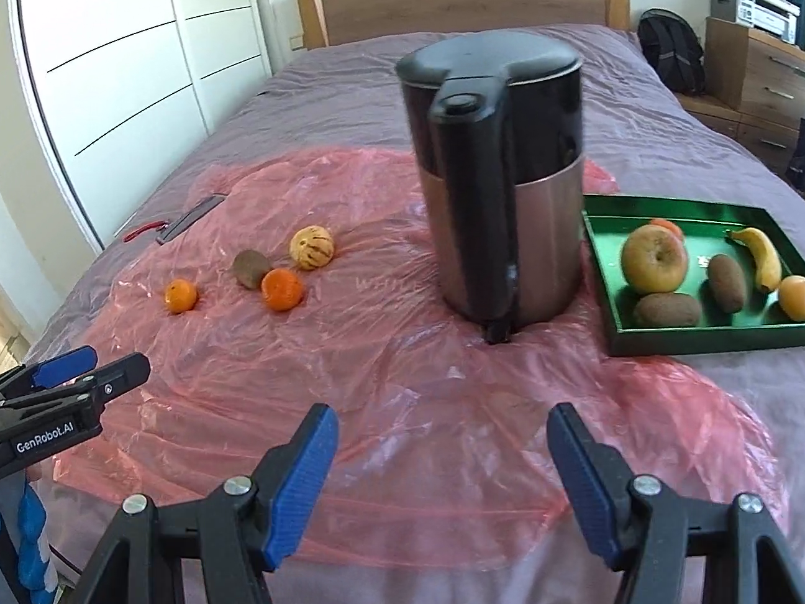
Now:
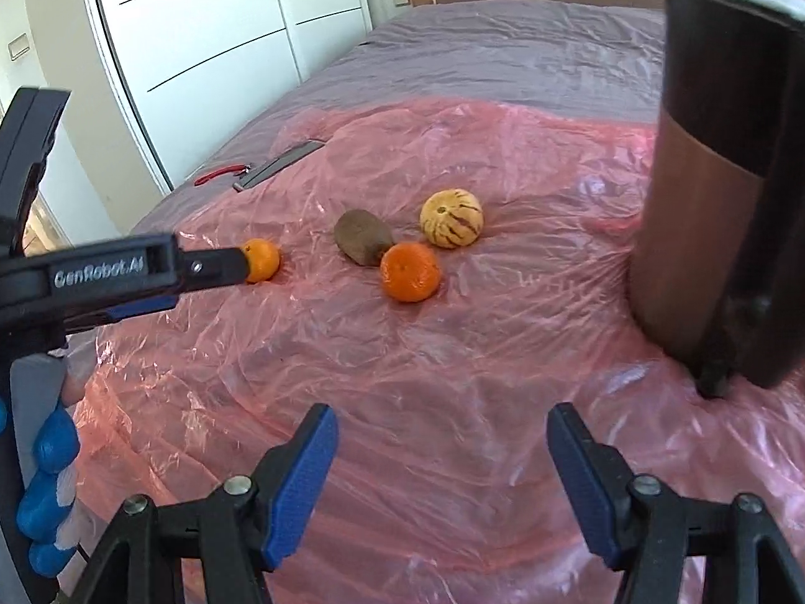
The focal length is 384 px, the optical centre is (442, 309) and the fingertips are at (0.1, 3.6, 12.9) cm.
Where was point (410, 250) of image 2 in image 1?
[280, 275]
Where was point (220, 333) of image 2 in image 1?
[159, 350]
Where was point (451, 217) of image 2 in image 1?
[309, 247]
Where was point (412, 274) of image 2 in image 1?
[282, 290]
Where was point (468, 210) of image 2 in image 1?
[320, 240]
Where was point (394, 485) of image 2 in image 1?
[272, 422]
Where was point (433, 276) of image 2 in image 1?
[296, 290]
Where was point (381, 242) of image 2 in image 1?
[264, 271]
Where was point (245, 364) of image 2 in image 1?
[178, 366]
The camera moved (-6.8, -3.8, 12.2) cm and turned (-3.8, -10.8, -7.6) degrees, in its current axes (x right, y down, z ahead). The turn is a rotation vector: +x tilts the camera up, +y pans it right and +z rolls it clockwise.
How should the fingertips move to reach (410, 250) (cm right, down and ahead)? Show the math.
In image 1: (280, 275)
Lens distortion: too large to triangulate
Depth by eye ~ 28.4 cm
Right of the camera = (x - centre x) * depth / focal length = (410 - 442) * 28.4 / 384 = -2.4 cm
Down from the camera = (y - centre y) * depth / focal length = (250 - 309) * 28.4 / 384 = -4.4 cm
From the fingertips = (right, down, depth) - fingertips = (-2.4, -4.4, 28.4) - (0.1, 3.6, 12.9) = (-2.5, -8.0, 15.5) cm
Would the fingertips close on that exact spot? no
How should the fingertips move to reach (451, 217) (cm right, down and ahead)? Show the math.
In image 1: (309, 247)
Lens distortion: too large to triangulate
Depth by eye ~ 30.8 cm
Right of the camera = (x - centre x) * depth / focal length = (451 - 442) * 30.8 / 384 = 0.7 cm
Down from the camera = (y - centre y) * depth / focal length = (217 - 309) * 30.8 / 384 = -7.4 cm
From the fingertips = (right, down, depth) - fingertips = (0.7, -7.4, 30.8) - (0.1, 3.6, 12.9) = (0.6, -11.0, 17.9) cm
Would the fingertips close on that exact spot? no
